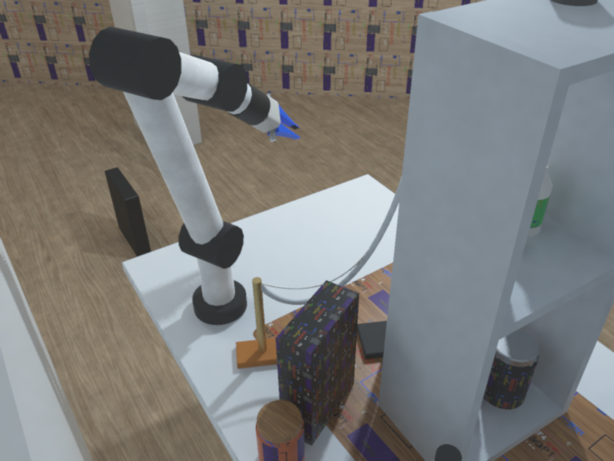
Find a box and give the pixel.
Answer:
(319, 356)

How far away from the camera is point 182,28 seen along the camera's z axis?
265.3 cm

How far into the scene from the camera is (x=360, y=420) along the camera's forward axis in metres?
0.963

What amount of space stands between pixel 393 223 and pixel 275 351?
49.2cm

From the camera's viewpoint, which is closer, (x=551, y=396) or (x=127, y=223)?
(x=551, y=396)

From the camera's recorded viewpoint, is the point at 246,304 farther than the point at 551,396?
Yes

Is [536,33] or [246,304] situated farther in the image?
[246,304]

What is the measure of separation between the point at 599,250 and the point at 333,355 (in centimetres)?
40.3

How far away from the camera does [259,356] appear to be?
1.055 meters

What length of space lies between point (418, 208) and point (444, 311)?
5.34 inches

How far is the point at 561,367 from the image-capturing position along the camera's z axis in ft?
3.040

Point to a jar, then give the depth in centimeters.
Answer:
(280, 432), 82.8 centimeters

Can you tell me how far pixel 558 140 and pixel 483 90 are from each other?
29.6 cm

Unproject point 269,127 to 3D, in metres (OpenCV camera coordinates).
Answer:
(-0.075, -0.201, 1.137)

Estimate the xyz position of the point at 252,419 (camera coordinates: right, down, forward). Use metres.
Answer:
(-0.092, 0.315, 0.968)

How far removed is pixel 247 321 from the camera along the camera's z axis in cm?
114.8

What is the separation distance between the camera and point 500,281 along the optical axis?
620 millimetres

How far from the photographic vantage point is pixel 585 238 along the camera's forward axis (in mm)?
805

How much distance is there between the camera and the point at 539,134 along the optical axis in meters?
0.514
